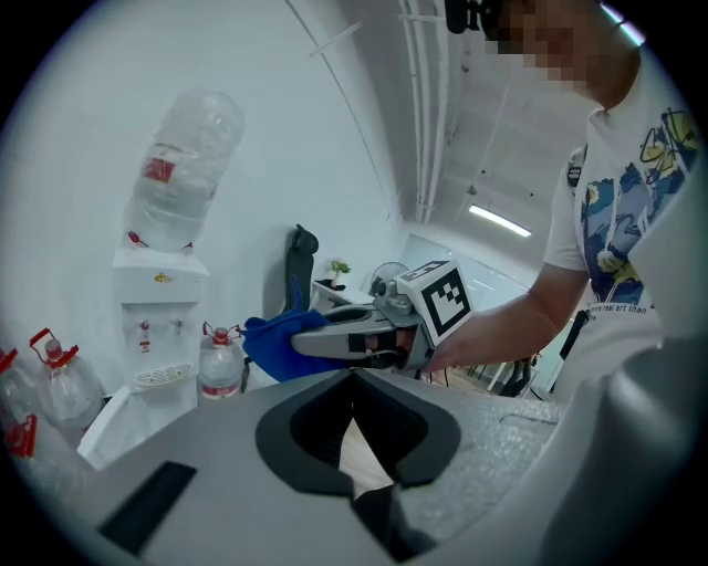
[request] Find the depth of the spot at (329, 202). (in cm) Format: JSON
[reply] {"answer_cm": 130.3}
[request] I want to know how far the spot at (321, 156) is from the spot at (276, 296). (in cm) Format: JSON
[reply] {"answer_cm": 105.9}
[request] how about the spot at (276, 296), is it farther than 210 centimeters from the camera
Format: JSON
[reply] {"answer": false}
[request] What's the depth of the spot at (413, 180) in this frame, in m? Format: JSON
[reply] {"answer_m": 2.926}
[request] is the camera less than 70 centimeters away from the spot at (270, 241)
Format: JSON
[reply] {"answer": false}
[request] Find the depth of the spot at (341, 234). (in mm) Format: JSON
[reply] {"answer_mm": 1648}
